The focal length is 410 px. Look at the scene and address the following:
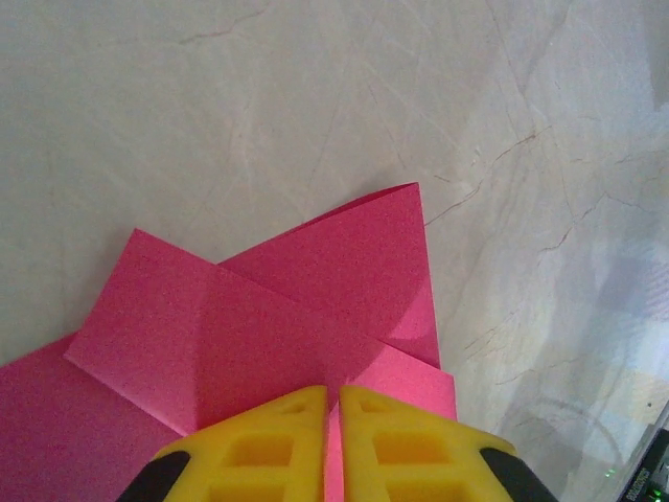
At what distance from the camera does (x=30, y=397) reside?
55 mm

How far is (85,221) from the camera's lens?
5.8 cm

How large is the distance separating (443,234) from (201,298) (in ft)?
0.240

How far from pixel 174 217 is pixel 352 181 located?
4.0 centimetres

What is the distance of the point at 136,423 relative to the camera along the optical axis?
0.203 ft

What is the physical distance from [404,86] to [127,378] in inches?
3.23

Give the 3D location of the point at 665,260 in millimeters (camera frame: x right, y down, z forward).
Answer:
(250, 6, 302)

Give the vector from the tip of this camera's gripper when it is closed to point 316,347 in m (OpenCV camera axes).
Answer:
(-0.003, -0.016, -0.012)

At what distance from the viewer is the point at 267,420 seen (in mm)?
73

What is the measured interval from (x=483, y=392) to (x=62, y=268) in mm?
137

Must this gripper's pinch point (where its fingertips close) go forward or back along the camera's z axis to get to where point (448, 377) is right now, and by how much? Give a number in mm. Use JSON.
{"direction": "forward", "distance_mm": 20}

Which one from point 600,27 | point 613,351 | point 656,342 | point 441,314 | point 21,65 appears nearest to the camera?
point 21,65

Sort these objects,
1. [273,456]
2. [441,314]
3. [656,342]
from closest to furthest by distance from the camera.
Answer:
[273,456] < [441,314] < [656,342]

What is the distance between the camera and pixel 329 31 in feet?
0.262

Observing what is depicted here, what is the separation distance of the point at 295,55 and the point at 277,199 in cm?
2.7

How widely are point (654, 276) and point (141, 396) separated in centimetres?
34.3

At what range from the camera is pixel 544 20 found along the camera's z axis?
13.1cm

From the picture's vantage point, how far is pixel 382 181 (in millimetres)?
96

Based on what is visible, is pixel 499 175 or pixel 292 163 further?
pixel 499 175

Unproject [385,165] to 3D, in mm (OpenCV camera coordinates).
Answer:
(13, -20, 96)

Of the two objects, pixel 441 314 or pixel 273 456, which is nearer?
pixel 273 456

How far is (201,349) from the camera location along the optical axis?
0.216 feet

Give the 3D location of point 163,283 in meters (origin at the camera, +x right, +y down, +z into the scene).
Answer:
(-0.025, 0.005, 0.061)

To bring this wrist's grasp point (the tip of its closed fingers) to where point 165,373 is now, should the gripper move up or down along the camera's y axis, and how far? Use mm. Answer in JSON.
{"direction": "up", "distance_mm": 16}

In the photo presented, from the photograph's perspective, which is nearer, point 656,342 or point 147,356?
point 147,356

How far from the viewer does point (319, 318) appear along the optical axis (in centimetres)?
8.0

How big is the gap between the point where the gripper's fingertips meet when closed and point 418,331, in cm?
2.8
